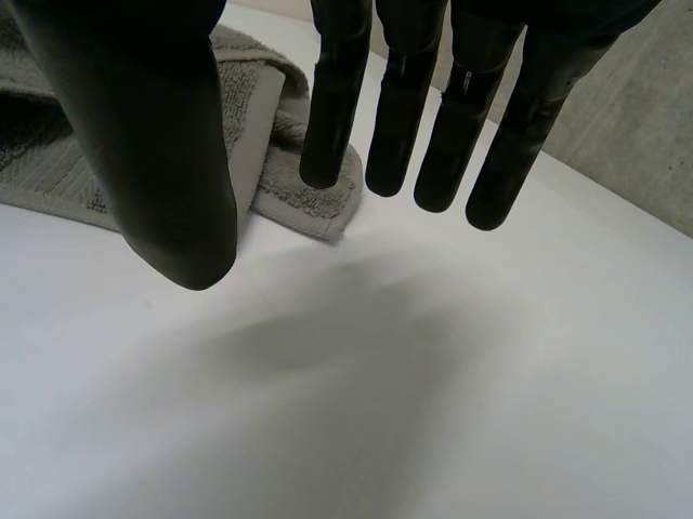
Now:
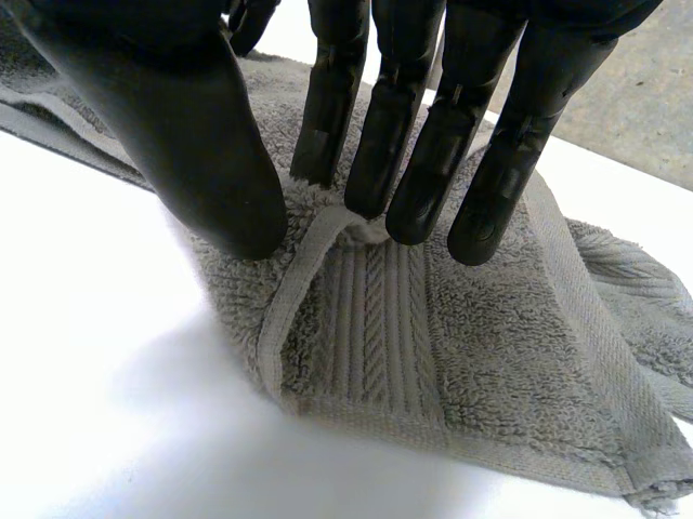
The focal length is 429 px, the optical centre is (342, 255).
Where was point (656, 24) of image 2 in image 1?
out of view
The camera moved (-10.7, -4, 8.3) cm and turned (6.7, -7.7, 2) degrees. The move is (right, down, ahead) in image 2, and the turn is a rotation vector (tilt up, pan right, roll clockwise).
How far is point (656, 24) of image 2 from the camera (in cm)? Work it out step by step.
Same point in image 1: out of view, so can't triangulate
Estimated depth ≈ 53.7 cm
